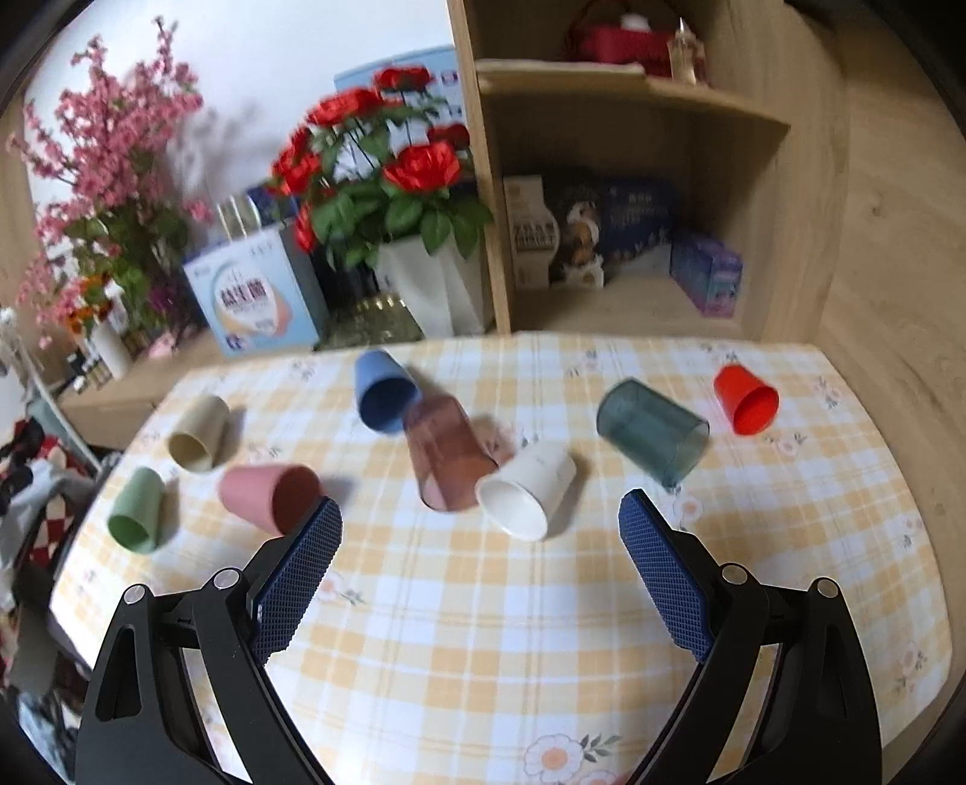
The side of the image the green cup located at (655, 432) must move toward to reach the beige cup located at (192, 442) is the left.
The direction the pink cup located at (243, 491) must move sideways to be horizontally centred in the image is right.
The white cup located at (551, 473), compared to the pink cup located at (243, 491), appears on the right side in the image.
